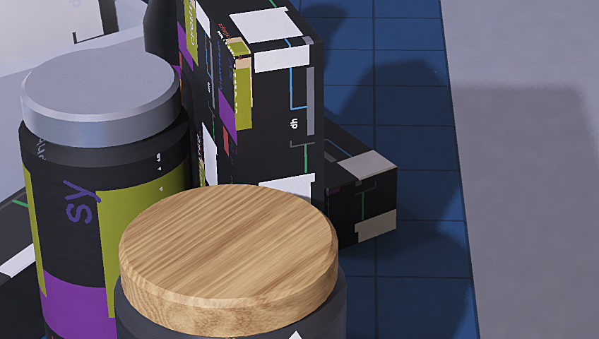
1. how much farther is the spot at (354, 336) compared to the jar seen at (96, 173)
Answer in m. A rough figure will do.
0.11 meters behind.
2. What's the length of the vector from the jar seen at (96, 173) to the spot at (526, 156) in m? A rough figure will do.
Looks like 1.69 meters.
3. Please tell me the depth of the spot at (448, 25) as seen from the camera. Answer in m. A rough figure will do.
Its depth is about 2.57 meters.
